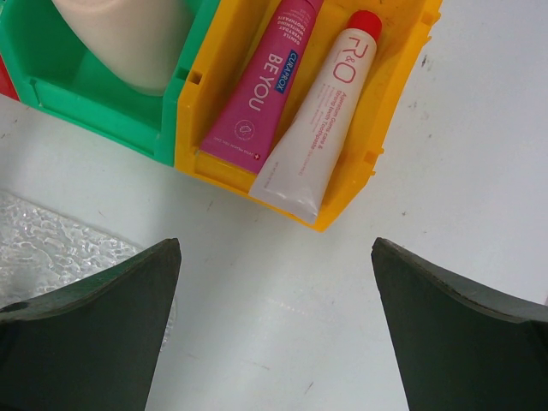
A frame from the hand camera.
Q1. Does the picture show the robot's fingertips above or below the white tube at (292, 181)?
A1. Below

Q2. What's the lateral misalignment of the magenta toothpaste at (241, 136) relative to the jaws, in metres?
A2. Left: 0.024 m

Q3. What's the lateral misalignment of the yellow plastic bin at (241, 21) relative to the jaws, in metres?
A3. Left: 0.022 m

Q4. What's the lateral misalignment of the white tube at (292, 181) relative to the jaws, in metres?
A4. Right: 0.011 m

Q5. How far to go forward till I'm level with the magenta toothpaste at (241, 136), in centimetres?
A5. 9.9 cm

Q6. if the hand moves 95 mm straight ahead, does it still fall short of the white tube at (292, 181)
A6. No

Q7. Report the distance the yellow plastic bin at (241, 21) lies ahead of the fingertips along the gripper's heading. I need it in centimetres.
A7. 14.0 cm

